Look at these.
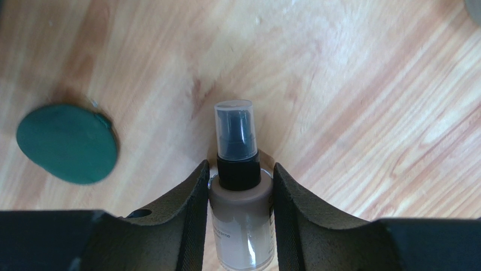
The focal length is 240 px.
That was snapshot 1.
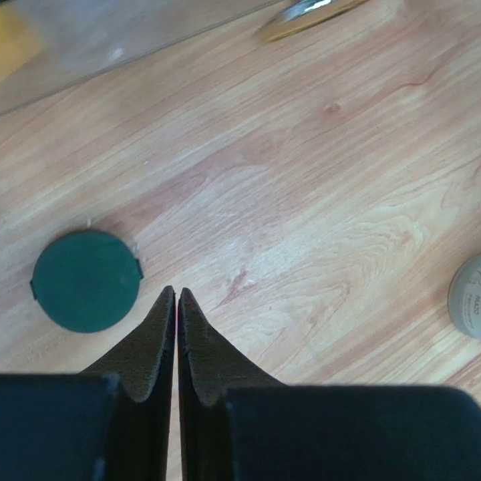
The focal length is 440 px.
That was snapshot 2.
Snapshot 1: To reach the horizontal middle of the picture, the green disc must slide right.
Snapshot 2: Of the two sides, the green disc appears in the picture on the left.
